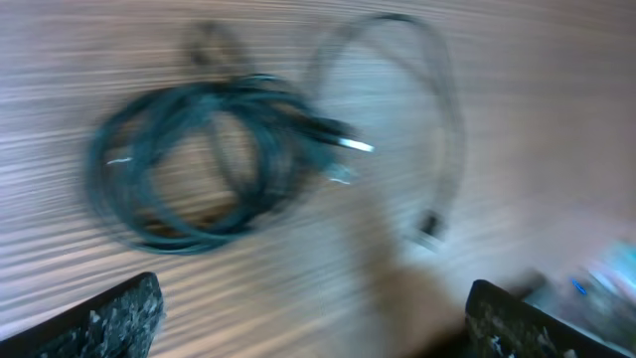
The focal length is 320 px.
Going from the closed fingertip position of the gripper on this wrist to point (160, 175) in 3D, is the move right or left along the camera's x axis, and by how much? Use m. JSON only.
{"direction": "left", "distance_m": 0.084}

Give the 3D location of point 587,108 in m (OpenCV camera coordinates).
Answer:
(0.329, -0.087, 0.389)

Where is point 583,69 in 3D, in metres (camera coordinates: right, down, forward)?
(0.303, -0.127, 0.364)

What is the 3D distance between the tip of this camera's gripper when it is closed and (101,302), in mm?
54

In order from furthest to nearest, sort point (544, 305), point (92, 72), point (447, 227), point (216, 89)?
point (544, 305), point (447, 227), point (216, 89), point (92, 72)

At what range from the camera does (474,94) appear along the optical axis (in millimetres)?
282

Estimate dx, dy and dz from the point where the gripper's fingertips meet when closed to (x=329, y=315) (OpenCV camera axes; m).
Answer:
(0.010, 0.075, 0.162)

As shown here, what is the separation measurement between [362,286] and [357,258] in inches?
1.14

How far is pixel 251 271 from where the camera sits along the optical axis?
0.21 meters

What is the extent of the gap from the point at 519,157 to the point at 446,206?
114 mm

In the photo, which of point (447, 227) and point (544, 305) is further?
point (544, 305)

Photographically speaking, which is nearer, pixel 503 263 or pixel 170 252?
pixel 170 252

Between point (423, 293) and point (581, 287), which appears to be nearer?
point (423, 293)

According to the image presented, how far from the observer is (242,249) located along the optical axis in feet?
0.68

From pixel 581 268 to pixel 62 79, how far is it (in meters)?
0.66

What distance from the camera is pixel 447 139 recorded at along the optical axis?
27.8cm

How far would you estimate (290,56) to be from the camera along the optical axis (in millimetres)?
194

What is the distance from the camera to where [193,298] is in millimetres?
198

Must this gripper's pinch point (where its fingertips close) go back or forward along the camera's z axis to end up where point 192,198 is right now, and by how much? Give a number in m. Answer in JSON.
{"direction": "forward", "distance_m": 0.089}

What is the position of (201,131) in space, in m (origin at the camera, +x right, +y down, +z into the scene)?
(-0.065, -0.027, 0.178)

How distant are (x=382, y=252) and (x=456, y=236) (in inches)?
3.75

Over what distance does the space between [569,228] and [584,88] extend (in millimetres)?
191

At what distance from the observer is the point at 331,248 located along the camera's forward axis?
0.24 meters

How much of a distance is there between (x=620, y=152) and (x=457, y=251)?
35.5cm

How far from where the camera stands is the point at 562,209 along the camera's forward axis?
0.42 meters

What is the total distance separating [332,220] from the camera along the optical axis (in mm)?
237

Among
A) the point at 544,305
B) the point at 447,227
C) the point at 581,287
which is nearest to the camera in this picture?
the point at 447,227
